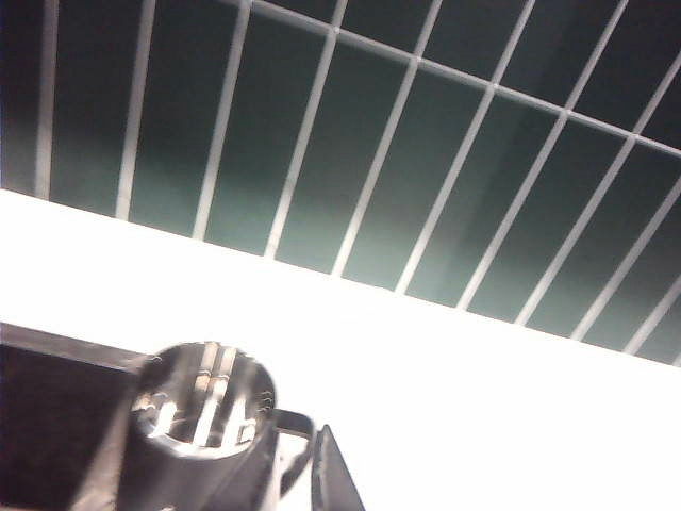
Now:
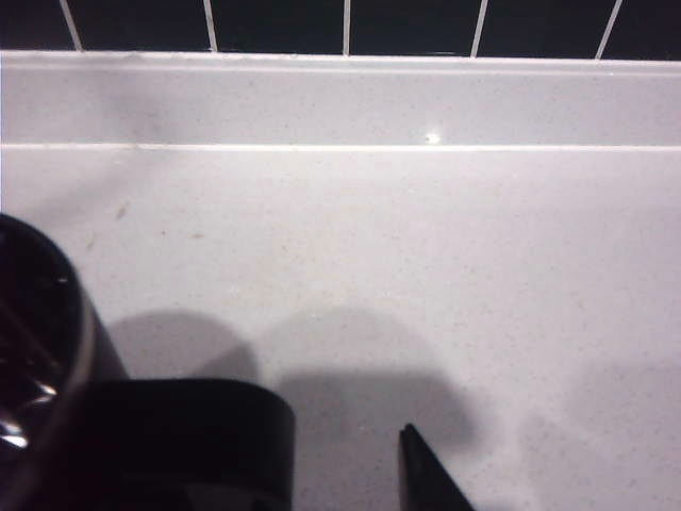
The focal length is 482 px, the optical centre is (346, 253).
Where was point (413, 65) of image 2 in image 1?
[366, 292]
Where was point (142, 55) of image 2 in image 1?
[229, 253]
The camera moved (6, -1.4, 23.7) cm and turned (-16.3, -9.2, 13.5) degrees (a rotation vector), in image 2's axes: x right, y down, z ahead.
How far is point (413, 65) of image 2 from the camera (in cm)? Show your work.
Match in image 1: (366, 292)
Lens distortion: small
Corrected for the turn = (366, 292) rotated by (16.3, 9.2, -13.5) degrees = (438, 138)
Disparity in y = 138 - 65 = 73 px
Pixels from centre = 138 - 253 = -115 px
Depth = (focal length * move down - pixels from centre * move ahead) / disparity = (482 * (-1.4) - (-115) * 23.7) / 73 = (-674.8 - (-2725.5)) / 73 = 2050.7 / 73 = 28.1 cm
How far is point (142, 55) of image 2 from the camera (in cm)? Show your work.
Match in image 1: (229, 253)
Lens distortion: small
Corrected for the turn = (229, 253) rotated by (16.3, 9.2, -13.5) degrees = (293, 134)
Disparity in x = 293 - 142 = 151 px
Pixels from centre = 293 - 346 = -53 px
Depth = (focal length * move right - pixels from centre * move ahead) / disparity = (482 * 6 - (-53) * 23.7) / 151 = (2892 - (-1256.1)) / 151 = 4148.1 / 151 = 27.5 cm
